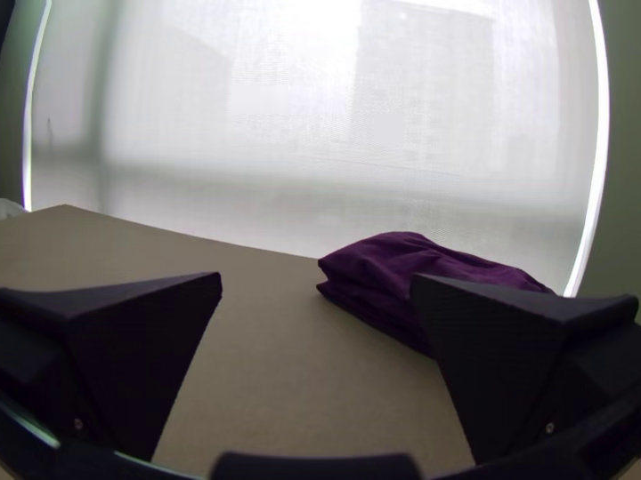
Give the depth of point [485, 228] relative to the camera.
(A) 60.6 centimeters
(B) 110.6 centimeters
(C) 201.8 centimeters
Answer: (A)
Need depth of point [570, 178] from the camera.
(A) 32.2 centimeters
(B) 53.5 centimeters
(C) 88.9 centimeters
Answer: (B)
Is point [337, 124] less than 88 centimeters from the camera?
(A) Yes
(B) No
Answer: (A)
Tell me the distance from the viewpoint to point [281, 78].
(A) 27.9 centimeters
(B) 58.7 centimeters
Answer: (B)
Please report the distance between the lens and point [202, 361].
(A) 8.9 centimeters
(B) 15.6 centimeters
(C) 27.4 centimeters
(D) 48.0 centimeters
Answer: (C)
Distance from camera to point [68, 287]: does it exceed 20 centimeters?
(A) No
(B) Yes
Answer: (B)
